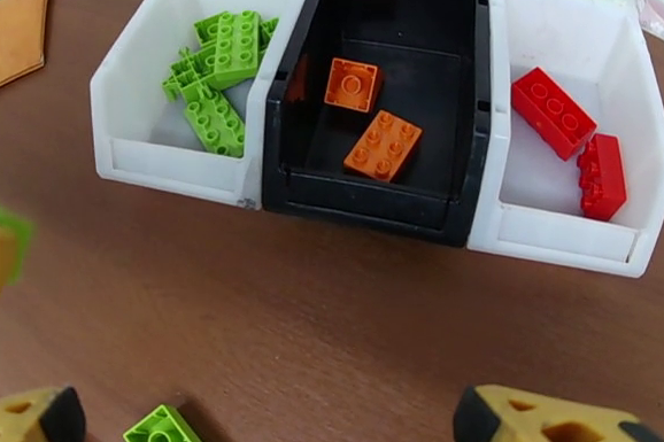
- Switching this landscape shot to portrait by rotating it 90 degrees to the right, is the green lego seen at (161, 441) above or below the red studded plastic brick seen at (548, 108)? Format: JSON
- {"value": "above"}
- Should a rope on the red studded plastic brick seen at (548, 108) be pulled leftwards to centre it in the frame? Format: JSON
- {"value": "yes"}
